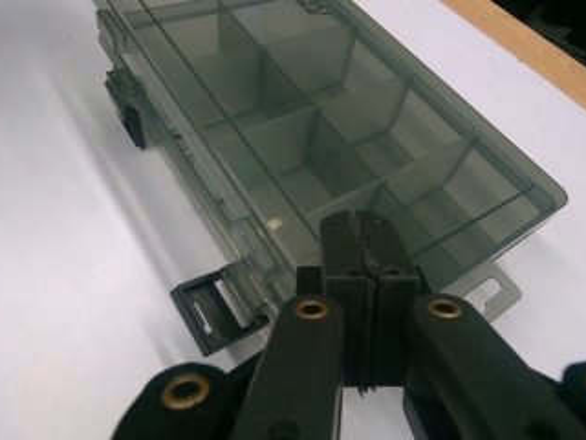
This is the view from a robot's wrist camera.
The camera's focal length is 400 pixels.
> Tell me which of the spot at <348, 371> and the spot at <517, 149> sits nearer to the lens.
spot at <348, 371>
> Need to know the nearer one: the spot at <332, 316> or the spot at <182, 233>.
spot at <332, 316>
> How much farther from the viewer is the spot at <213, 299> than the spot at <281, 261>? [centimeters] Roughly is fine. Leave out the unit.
2
